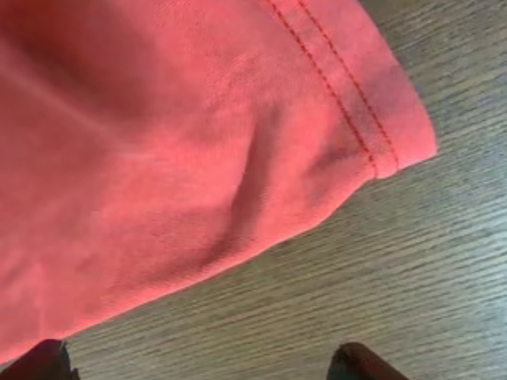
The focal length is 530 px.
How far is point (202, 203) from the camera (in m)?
0.180
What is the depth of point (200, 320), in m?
0.197
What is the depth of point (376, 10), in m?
0.149
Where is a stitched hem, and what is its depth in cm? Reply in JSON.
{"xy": [324, 17], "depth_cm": 15.2}
